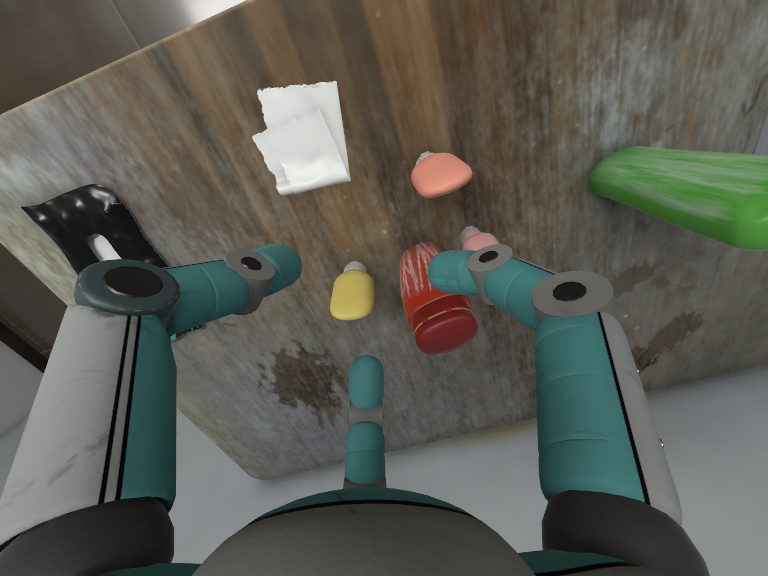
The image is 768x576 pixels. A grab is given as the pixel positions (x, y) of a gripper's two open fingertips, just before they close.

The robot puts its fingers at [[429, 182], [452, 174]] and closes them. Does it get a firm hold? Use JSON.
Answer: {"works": false, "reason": "too_narrow"}

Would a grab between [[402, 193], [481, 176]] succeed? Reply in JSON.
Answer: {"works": true}

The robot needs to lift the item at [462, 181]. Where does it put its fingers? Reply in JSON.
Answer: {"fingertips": [[409, 190], [474, 166]]}

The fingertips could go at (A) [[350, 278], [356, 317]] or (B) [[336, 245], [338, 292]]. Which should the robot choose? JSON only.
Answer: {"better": "A", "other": "finger_hits_object"}

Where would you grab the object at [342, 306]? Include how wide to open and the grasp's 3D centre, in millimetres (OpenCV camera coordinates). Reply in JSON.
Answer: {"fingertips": [[326, 299], [378, 298]], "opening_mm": 58, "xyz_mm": [-36, 12, 334]}

